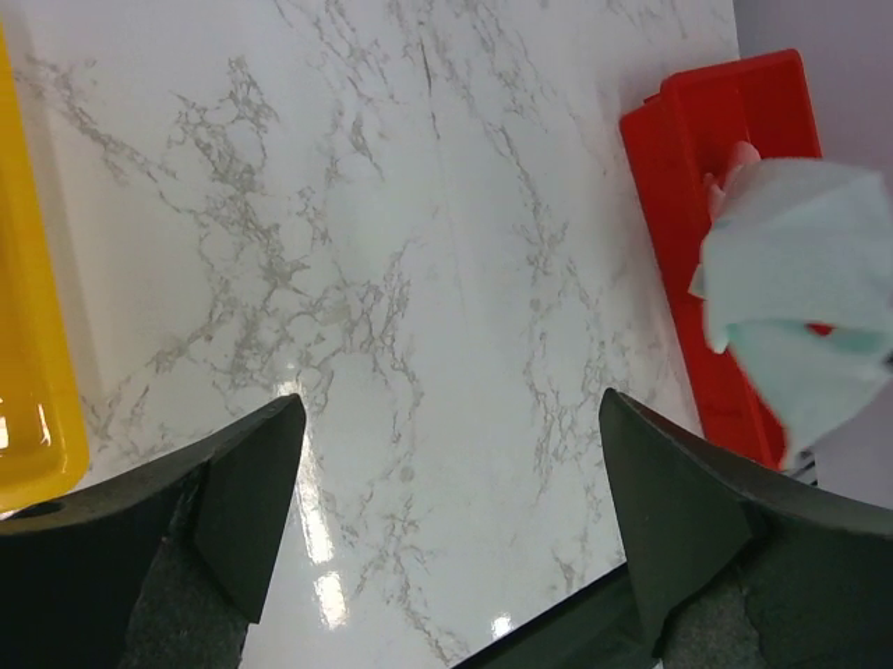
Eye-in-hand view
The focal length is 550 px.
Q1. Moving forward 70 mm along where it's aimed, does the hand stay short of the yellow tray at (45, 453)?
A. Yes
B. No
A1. B

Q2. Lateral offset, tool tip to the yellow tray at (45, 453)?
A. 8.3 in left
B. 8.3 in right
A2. A

